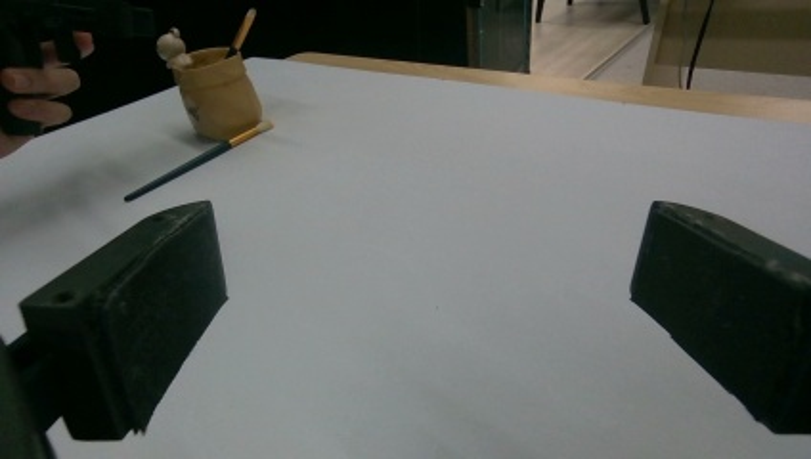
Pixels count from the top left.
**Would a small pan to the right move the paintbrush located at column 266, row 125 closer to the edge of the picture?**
Yes.

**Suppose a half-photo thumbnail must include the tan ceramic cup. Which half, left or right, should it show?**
Left.

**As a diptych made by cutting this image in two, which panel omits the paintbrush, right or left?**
Right.

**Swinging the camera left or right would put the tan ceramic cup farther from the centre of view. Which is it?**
Right.

